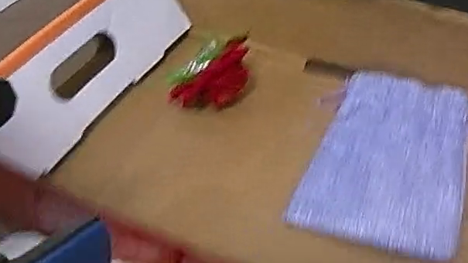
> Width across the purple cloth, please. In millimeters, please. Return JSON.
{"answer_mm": 94}
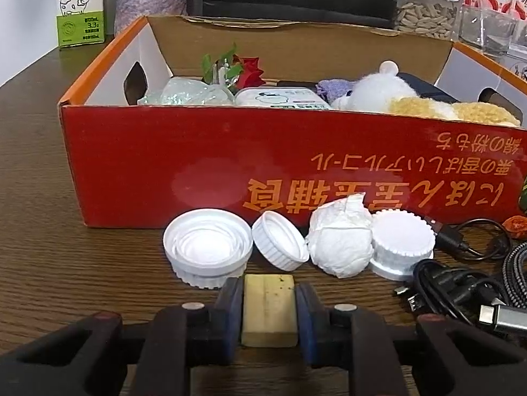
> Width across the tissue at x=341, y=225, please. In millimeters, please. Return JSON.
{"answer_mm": 32}
